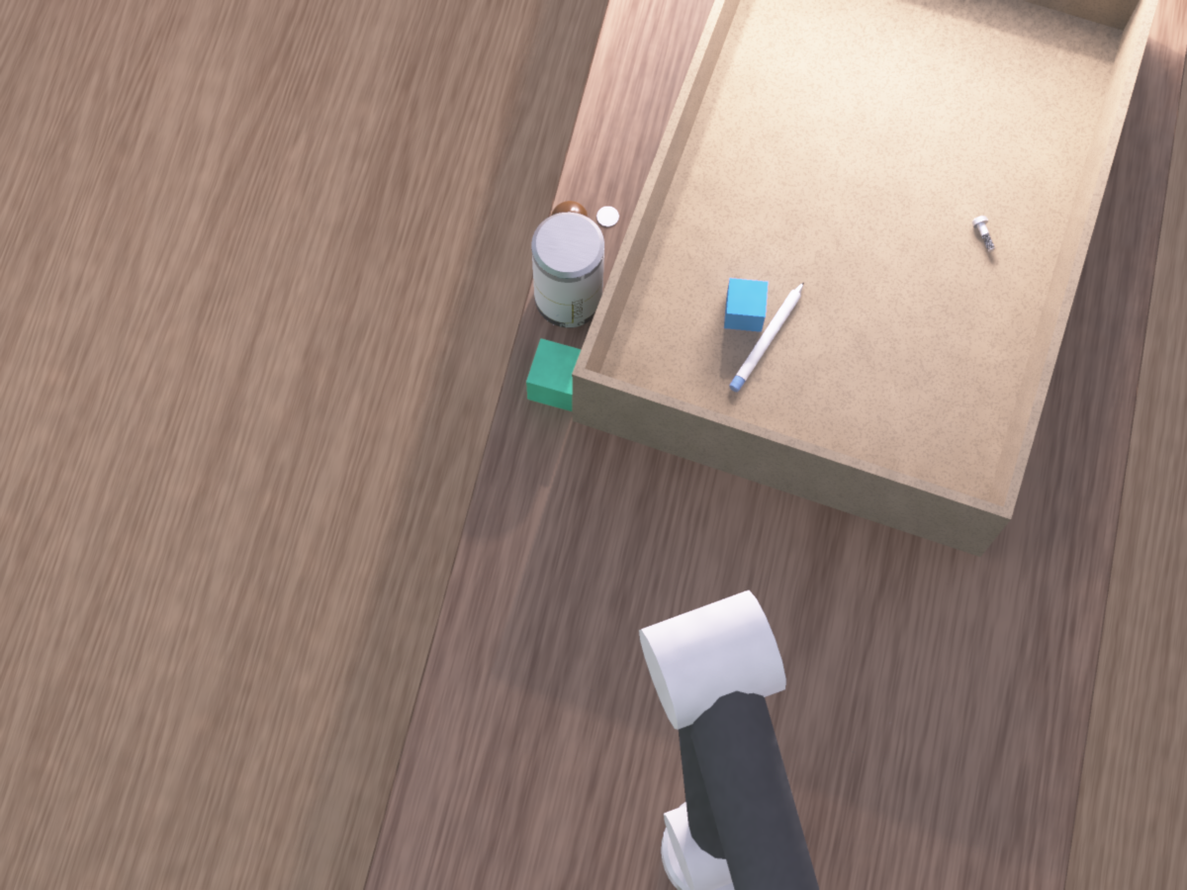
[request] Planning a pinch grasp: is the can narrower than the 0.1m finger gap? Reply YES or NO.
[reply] YES
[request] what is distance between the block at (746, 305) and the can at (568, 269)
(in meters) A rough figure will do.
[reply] 0.2
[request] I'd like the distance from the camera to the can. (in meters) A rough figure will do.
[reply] 1.6
